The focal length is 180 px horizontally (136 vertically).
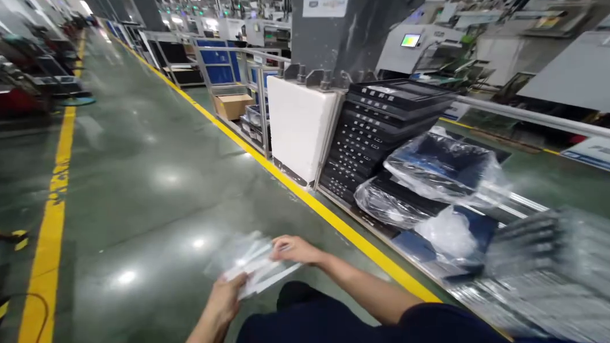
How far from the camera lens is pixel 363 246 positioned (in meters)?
1.400

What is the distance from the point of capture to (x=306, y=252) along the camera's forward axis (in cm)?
42.8

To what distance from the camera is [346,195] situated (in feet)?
4.686

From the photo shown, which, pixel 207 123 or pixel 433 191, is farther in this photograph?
pixel 207 123

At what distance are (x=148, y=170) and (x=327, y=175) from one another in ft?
5.066

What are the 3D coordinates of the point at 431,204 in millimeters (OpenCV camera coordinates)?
(627, 212, 897)

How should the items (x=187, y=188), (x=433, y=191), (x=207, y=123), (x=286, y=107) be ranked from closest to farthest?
(x=433, y=191) → (x=286, y=107) → (x=187, y=188) → (x=207, y=123)

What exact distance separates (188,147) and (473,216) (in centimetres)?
262.5

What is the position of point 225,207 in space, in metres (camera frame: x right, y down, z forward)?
(-0.650, 0.384, 1.516)

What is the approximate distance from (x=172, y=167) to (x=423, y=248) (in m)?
2.087

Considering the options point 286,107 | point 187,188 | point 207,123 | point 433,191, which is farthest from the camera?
point 207,123

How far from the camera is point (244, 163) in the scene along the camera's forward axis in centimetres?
199.6

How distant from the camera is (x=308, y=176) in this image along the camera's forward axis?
1.613 m

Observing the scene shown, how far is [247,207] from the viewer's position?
156.2 centimetres

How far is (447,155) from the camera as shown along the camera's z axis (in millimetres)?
1105

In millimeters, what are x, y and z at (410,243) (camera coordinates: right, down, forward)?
(663, 592, 1165)

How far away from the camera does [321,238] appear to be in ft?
4.632

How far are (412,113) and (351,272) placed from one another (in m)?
0.808

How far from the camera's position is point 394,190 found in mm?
989

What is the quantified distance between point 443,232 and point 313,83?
1.478 meters

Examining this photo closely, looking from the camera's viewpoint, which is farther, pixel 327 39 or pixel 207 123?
pixel 207 123

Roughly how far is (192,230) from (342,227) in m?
1.155

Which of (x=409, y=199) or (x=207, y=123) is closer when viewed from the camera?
(x=409, y=199)
